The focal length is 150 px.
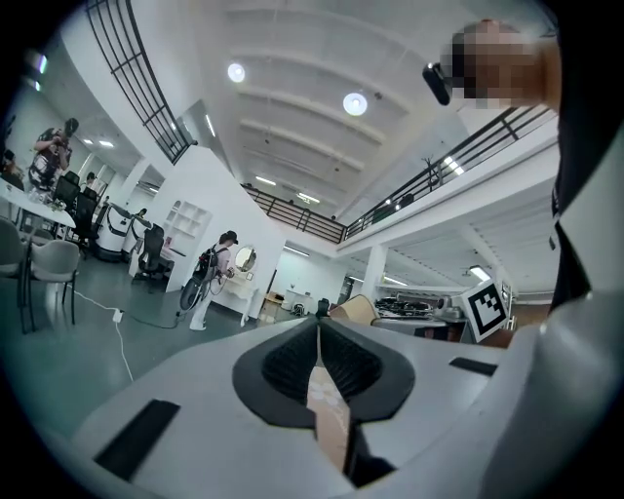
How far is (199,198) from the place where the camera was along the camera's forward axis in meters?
2.980

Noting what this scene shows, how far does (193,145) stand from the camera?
318.0 centimetres

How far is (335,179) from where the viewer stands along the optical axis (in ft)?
21.818

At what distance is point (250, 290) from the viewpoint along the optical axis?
8.584 feet

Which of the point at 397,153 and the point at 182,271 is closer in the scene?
the point at 182,271

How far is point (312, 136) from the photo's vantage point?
502.9 cm

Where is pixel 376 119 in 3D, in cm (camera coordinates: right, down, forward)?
(196.6, -407.9, 357.3)

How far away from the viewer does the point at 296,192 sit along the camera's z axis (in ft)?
27.083

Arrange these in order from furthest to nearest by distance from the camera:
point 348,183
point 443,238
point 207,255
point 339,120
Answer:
1. point 348,183
2. point 339,120
3. point 443,238
4. point 207,255

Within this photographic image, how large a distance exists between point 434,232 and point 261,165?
8224 millimetres

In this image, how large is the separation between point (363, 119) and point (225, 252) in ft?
17.904

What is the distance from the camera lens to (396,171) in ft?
13.932

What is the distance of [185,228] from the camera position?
2.712m

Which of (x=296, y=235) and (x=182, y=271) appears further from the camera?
(x=296, y=235)

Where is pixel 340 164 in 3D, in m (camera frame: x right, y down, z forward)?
(1.104, -3.553, 5.702)

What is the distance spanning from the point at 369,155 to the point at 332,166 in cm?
161.5

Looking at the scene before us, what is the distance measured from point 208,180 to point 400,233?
14.725 ft

